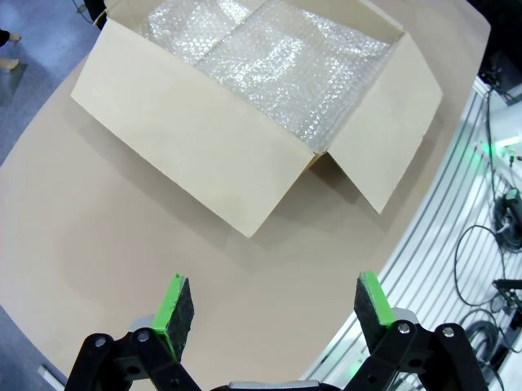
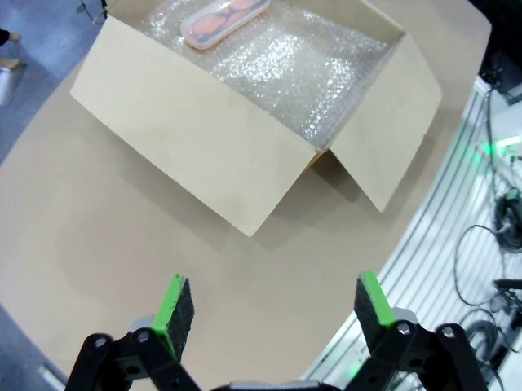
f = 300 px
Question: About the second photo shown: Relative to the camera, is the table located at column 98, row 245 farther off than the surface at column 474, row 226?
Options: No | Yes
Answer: No

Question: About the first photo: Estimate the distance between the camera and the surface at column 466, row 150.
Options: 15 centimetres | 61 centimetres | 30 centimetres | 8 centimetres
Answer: 61 centimetres

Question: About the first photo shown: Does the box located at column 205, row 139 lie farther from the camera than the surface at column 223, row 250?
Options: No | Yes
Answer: No

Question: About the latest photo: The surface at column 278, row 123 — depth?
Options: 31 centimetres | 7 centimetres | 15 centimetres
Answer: 31 centimetres

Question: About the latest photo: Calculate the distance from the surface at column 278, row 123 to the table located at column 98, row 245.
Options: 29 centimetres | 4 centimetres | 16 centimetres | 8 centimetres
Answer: 29 centimetres

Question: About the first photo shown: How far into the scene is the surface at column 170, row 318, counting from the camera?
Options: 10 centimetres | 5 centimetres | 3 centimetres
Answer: 10 centimetres

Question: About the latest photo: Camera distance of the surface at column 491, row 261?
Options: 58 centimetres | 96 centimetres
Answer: 58 centimetres

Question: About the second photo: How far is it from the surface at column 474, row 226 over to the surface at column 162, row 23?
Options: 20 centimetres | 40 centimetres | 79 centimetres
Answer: 79 centimetres

